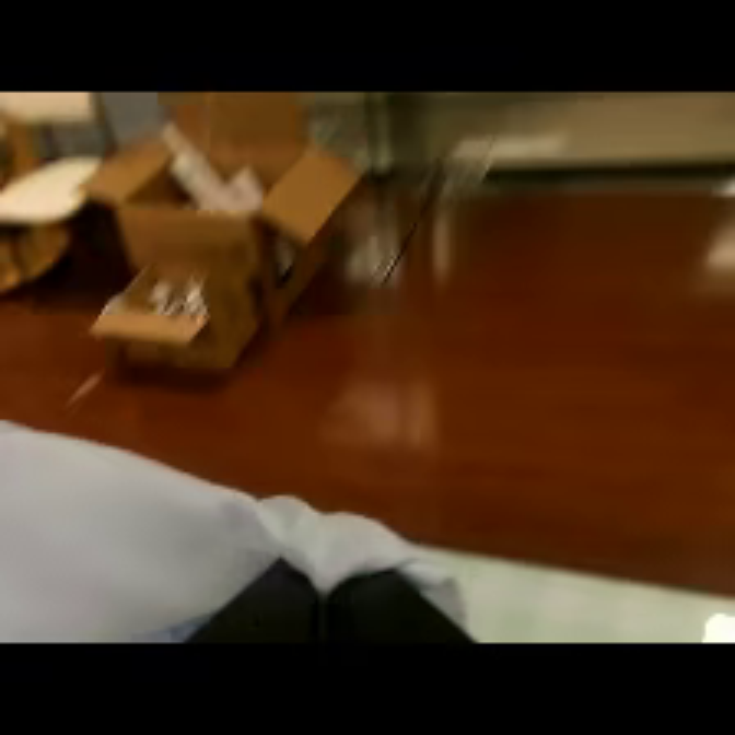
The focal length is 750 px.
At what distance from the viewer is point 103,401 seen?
2.268m

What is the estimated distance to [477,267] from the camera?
2420 millimetres

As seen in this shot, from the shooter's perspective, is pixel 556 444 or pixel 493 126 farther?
pixel 493 126

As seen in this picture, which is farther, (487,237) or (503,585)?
(487,237)

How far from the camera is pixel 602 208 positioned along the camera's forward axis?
2510mm

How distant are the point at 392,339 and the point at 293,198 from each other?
50.1 centimetres

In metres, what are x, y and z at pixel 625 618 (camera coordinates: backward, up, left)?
(-0.780, -0.217, -0.317)

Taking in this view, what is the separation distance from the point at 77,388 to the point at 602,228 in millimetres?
1744

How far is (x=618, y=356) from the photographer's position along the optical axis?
198.7 centimetres

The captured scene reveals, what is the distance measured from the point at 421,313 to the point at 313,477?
710mm

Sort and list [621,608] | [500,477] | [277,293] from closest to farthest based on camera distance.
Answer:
[621,608] → [500,477] → [277,293]

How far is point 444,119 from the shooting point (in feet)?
8.806

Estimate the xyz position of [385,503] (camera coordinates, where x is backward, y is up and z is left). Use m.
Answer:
(-1.761, -0.222, -0.157)

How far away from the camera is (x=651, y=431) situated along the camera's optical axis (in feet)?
5.810

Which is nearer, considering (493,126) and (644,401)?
(644,401)

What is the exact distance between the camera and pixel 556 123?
2.551m

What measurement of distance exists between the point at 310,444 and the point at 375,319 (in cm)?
54.7

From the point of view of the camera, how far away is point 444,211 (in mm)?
2708

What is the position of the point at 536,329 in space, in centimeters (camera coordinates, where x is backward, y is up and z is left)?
(-212.8, 22.5, -61.6)

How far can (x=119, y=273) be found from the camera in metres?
2.808

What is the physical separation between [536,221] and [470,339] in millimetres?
650

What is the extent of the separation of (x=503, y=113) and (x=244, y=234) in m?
1.117

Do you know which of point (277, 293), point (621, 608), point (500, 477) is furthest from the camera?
point (277, 293)
